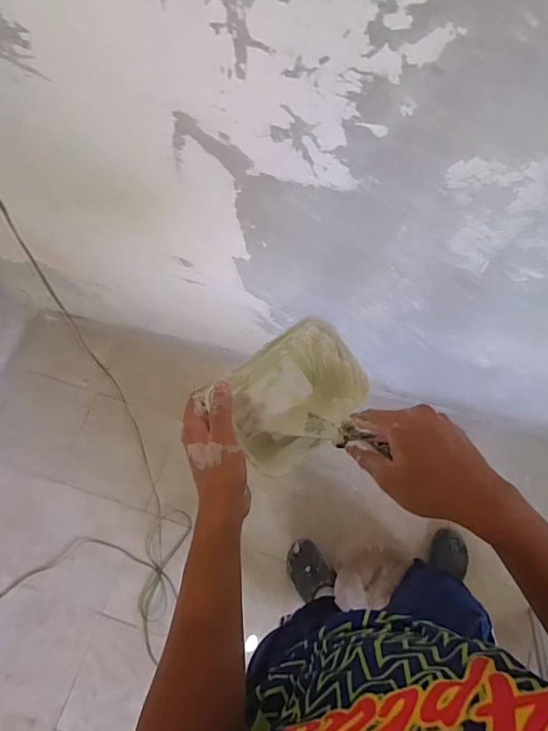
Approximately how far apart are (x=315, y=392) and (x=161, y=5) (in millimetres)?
442

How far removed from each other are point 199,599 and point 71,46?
0.617 metres

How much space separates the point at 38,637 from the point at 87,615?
15.2cm

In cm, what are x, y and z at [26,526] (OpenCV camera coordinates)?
(-72.0, 47.2, 136.9)

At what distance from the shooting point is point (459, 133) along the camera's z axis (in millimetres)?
491

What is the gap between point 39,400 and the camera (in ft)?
5.013

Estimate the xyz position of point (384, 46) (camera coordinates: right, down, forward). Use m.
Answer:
(0.105, -0.301, 0.430)

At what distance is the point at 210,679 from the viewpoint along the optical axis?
40.2 centimetres

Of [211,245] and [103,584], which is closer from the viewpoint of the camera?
[211,245]

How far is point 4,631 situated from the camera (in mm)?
1369

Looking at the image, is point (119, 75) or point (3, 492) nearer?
point (119, 75)

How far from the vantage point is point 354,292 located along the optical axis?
34.56 inches

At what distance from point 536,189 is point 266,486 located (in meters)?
1.131

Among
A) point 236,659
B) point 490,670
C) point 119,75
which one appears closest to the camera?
point 490,670

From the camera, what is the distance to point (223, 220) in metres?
0.771

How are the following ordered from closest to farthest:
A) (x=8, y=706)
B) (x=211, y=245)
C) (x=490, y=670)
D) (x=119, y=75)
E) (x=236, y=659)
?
(x=490, y=670), (x=236, y=659), (x=119, y=75), (x=211, y=245), (x=8, y=706)

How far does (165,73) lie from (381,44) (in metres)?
0.252

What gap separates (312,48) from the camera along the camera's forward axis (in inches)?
17.90

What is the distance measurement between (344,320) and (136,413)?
2.775 feet

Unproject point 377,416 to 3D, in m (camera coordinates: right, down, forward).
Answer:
(0.097, 0.047, 0.419)

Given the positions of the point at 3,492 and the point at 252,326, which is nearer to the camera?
the point at 252,326

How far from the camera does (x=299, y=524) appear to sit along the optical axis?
4.645 feet

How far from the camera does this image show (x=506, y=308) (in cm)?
78.9
